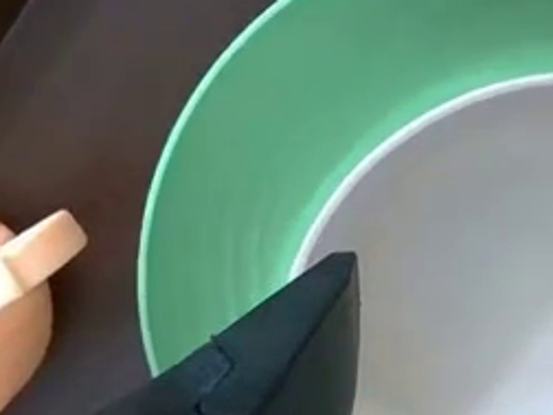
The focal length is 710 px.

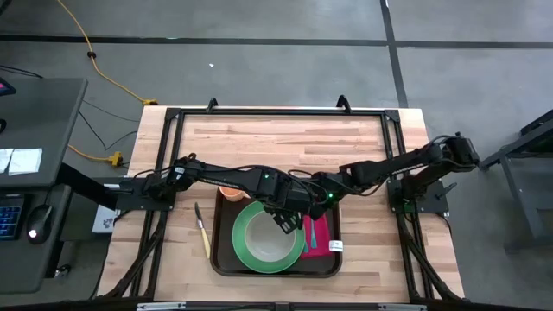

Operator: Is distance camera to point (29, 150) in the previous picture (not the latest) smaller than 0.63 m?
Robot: yes
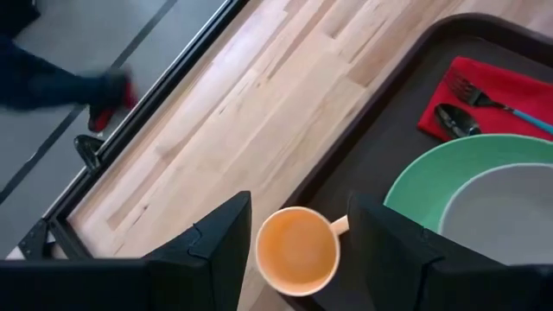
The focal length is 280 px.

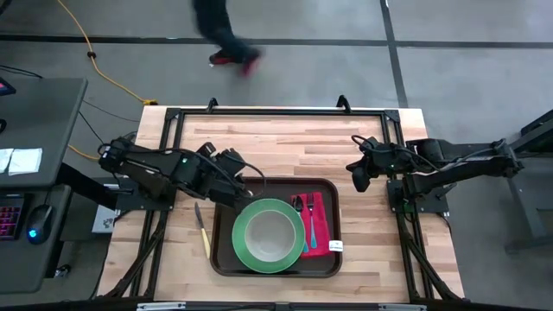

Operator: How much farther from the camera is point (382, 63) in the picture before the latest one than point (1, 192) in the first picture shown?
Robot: 0.118 m
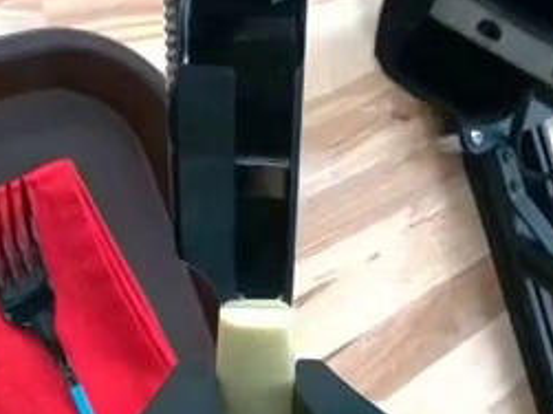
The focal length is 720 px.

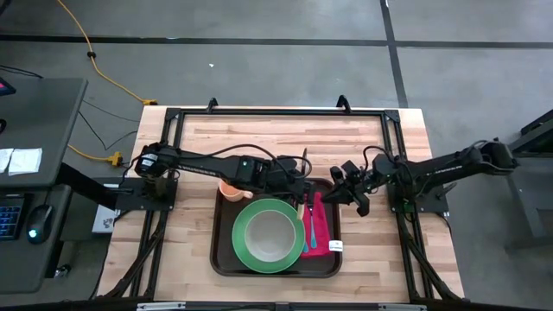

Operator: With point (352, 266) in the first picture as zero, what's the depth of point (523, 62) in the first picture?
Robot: roughly 0.131 m
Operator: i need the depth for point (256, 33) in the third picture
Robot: roughly 0.481 m
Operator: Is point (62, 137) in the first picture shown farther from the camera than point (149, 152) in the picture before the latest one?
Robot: no
